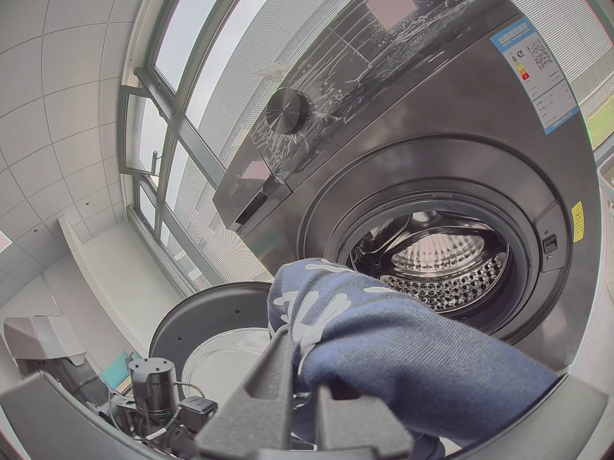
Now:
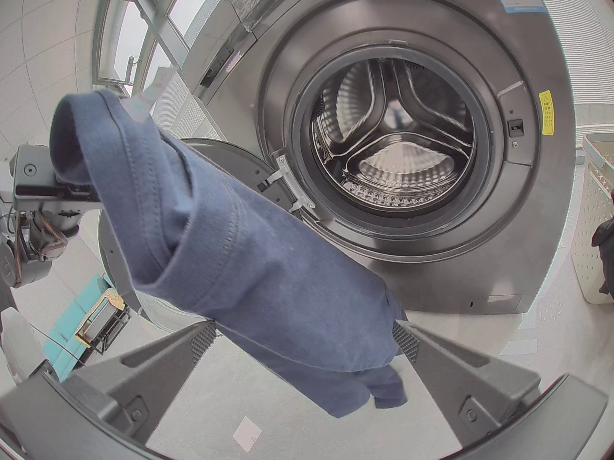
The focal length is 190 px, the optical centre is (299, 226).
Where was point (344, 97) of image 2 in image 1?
hidden
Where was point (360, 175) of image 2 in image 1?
[395, 267]
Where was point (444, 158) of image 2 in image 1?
[476, 238]
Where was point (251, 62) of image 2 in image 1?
[288, 210]
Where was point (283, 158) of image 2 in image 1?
hidden
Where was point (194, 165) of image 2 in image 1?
moved
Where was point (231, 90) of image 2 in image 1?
[269, 231]
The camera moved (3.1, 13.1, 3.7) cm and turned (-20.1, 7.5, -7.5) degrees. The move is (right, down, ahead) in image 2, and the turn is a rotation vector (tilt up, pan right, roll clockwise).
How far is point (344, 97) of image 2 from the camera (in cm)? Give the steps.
In image 1: hidden, so can't triangulate
Depth by eye: about 47.8 cm
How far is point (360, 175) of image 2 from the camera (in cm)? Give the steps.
In image 1: (395, 267)
Lens distortion: too large to triangulate
Depth by eye: about 61.2 cm
